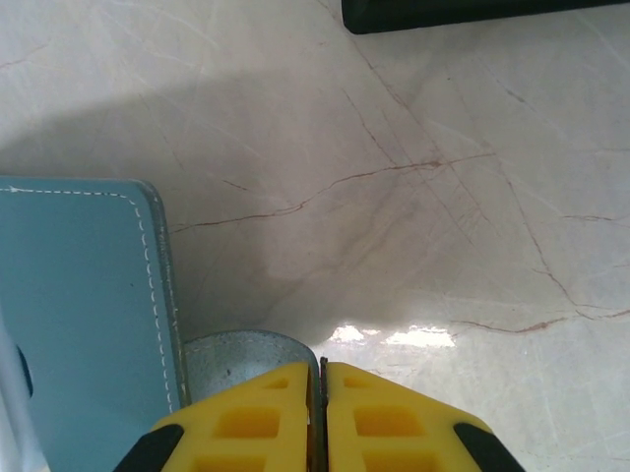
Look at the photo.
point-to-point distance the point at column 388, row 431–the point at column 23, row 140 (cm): 12.1
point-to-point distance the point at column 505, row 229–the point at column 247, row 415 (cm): 7.6
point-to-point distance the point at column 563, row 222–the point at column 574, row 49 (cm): 4.0
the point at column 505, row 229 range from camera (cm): 9.9
